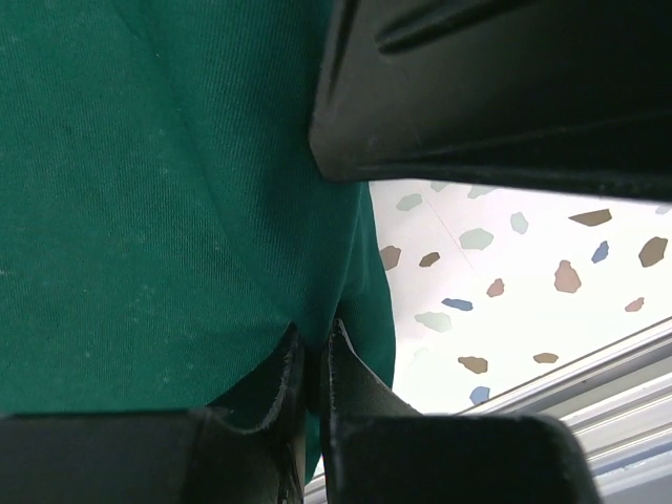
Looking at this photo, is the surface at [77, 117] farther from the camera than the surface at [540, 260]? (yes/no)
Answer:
no
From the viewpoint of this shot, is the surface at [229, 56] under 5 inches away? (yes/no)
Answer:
yes
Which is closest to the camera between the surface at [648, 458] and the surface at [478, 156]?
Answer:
the surface at [478, 156]
